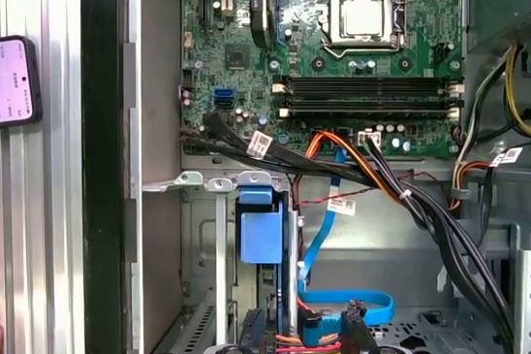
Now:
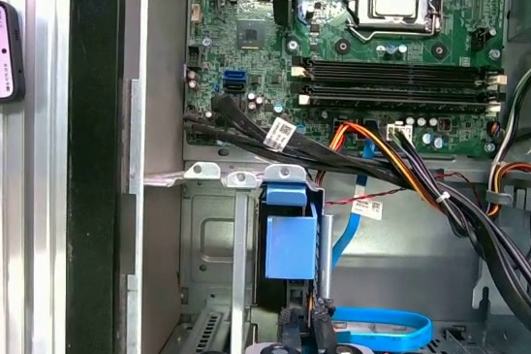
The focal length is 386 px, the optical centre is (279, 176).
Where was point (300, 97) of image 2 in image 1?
[281, 110]
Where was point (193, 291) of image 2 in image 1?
[194, 285]
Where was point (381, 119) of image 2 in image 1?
[354, 127]
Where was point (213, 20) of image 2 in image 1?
[204, 45]
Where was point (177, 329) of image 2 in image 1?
[180, 319]
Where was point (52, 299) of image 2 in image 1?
[70, 295]
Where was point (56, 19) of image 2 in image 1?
[68, 50]
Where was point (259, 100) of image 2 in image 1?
[245, 114]
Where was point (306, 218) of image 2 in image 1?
[272, 214]
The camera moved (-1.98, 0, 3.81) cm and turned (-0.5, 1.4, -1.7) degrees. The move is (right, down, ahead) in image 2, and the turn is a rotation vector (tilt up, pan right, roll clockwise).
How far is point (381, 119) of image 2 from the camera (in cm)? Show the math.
In image 1: (354, 127)
Lens distortion: small
Corrected for the turn = (354, 127) rotated by (0.5, -1.4, 1.7) degrees = (346, 126)
Shift in x = 346 - 381 = -35 px
Pixels from centre = 346 - 279 = 67 px
Depth = (focal length · move right - pixels from centre · move ahead) / shift = (386 · (-1.98) - 67 · 3.81) / (-35) = (-764.28 - 255.27) / (-35) = -1019.55 / (-35) = 29.1 cm
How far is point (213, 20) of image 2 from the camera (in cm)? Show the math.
In image 1: (204, 45)
Lens distortion: small
Corrected for the turn = (204, 45) rotated by (0.5, -1.4, 1.7) degrees = (198, 38)
Shift in y = 38 - 20 = 18 px
Pixels from centre = 38 - 176 = -138 px
Depth = (focal length · move down - pixels from centre · move ahead) / shift = (386 · 0 - (-138) · 3.81) / 18 = (0 - (-525.78)) / 18 = 525.78 / 18 = 29.2 cm
